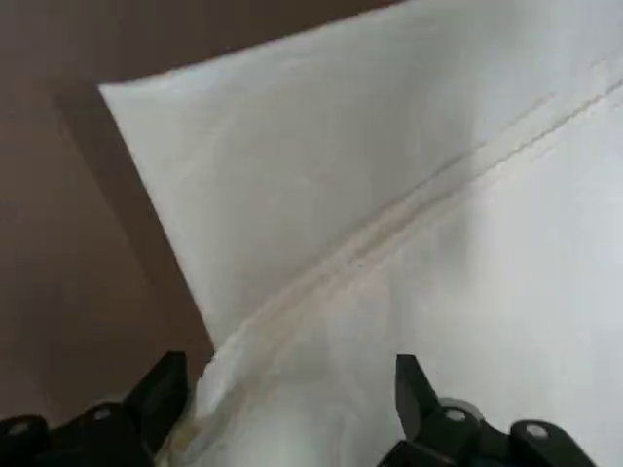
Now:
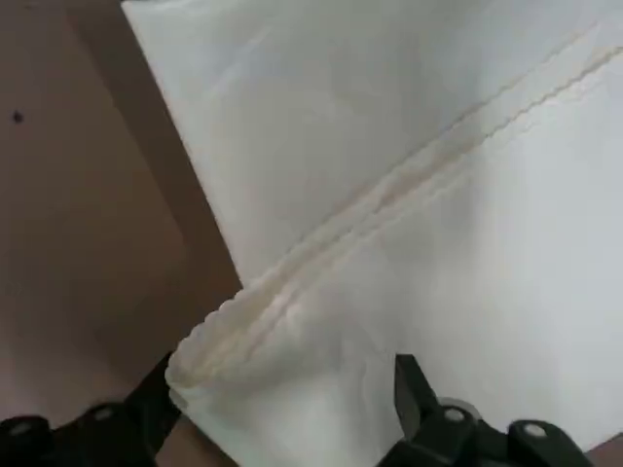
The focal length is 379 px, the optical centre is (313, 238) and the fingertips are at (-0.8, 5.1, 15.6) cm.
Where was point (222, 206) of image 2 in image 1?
[195, 272]
